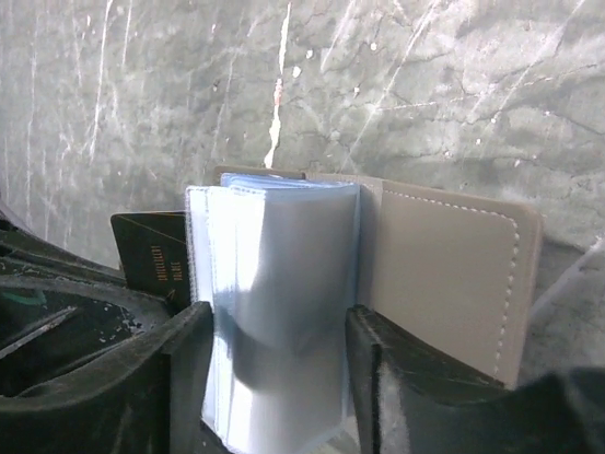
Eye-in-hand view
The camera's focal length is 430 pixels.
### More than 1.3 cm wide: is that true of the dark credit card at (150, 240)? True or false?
True.

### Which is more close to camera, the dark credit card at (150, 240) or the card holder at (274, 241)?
The card holder.

